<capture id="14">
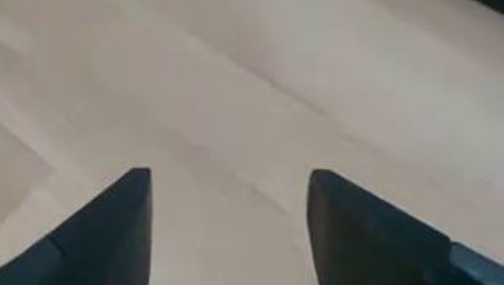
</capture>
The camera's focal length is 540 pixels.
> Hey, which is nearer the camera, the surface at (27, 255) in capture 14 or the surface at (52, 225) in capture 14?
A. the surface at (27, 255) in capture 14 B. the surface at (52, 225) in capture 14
A.
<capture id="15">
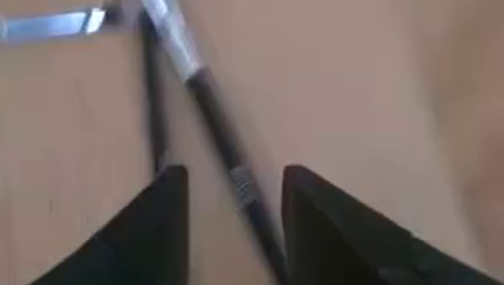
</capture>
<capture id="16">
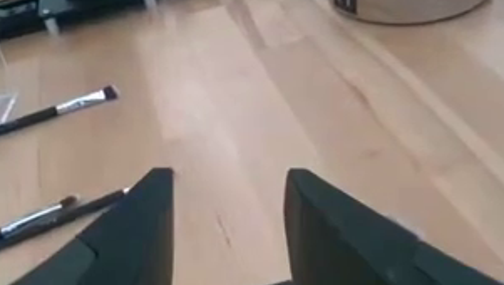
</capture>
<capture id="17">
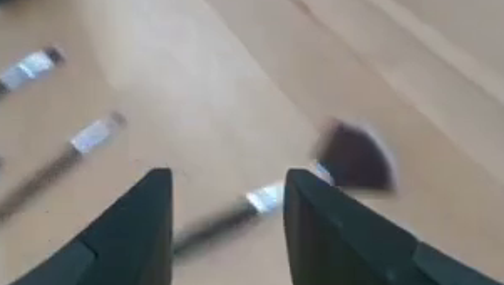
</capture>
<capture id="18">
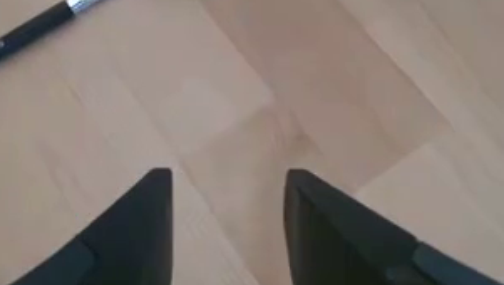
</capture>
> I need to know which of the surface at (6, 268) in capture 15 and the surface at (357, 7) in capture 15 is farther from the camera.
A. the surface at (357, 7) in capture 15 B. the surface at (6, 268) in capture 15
A.
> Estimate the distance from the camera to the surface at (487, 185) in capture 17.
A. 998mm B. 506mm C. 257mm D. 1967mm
C.
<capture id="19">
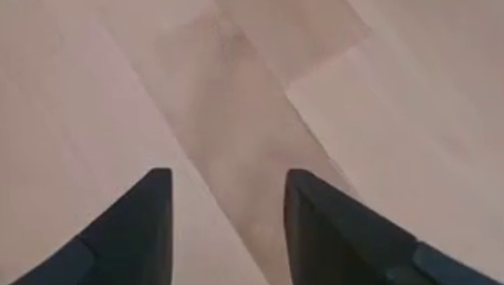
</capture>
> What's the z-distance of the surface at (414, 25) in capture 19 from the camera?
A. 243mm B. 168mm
A.
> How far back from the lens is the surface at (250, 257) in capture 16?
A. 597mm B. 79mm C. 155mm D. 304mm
D.
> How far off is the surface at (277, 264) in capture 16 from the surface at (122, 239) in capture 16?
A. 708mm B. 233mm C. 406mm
B.
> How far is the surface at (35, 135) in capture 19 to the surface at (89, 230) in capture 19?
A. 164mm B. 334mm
A.
